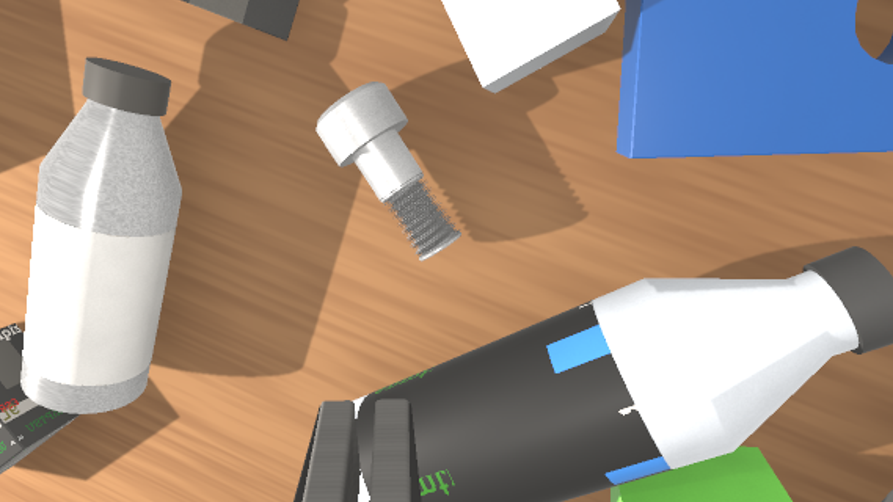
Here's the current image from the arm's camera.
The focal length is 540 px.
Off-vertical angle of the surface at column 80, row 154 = 65 degrees
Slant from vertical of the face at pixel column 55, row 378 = 78 degrees
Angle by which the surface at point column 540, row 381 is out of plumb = 47 degrees
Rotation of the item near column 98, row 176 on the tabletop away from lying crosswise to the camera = 70 degrees
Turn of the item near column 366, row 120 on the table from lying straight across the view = 57 degrees
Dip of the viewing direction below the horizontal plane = 74 degrees
